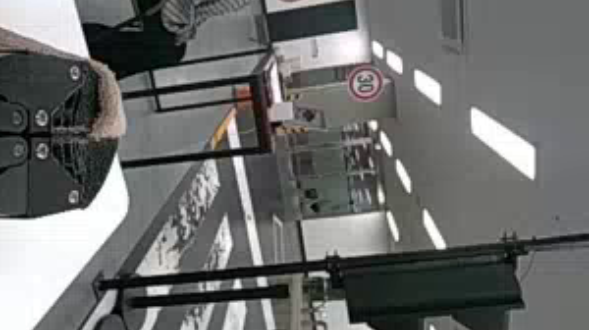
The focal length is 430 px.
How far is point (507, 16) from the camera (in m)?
3.527
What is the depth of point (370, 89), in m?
5.650
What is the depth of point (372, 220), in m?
10.072
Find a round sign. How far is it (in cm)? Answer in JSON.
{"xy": [364, 77], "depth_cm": 561.8}
